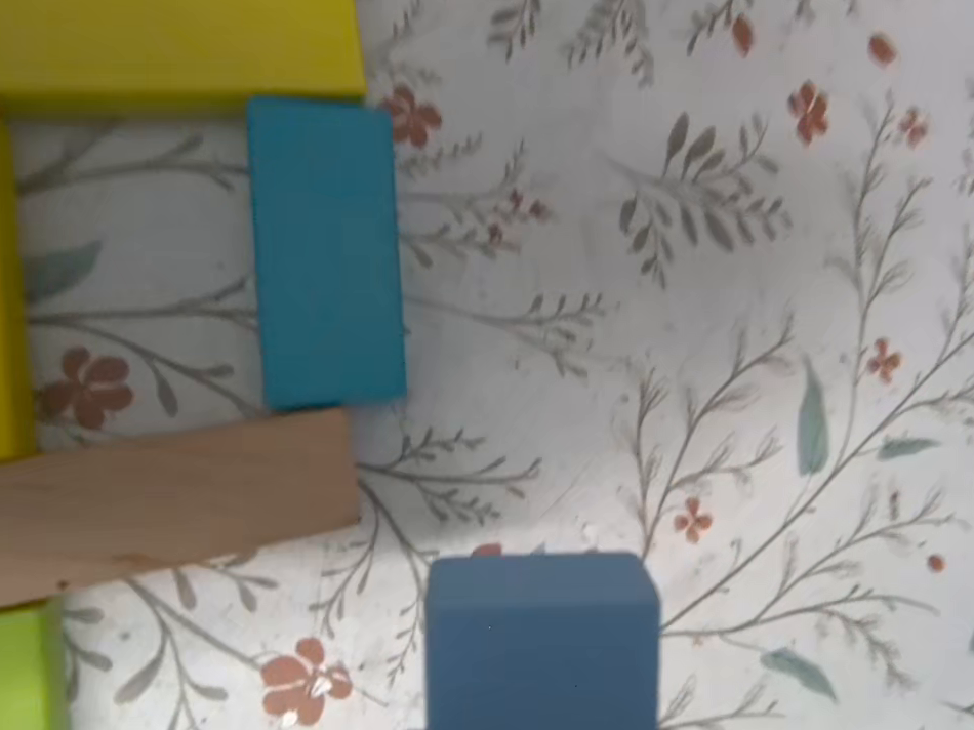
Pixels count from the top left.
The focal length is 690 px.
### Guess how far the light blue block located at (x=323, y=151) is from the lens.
145 mm

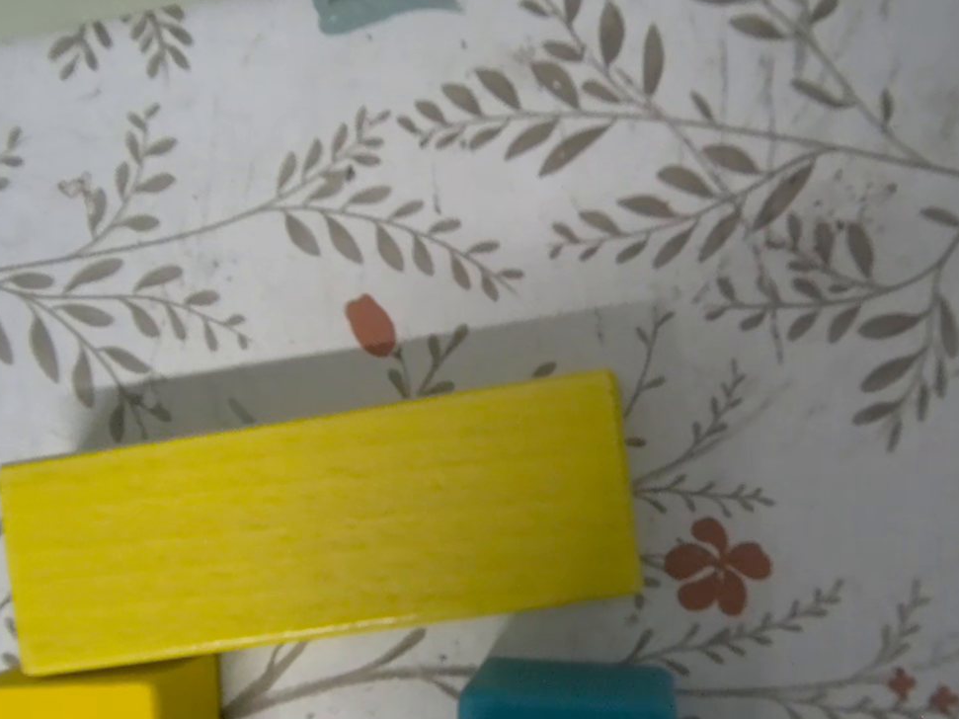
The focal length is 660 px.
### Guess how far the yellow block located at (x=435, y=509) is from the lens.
90 mm

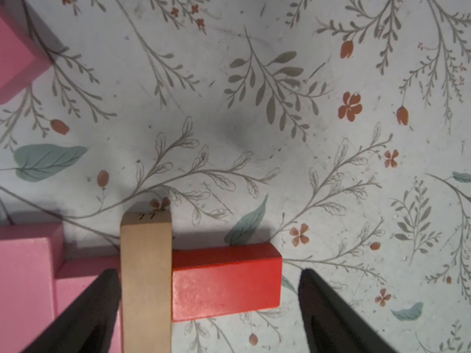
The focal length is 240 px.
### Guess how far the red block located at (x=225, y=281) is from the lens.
125 mm

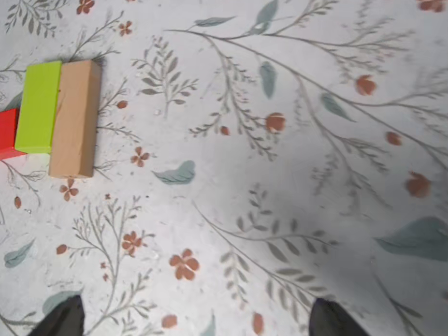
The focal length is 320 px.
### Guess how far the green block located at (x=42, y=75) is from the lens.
232 mm

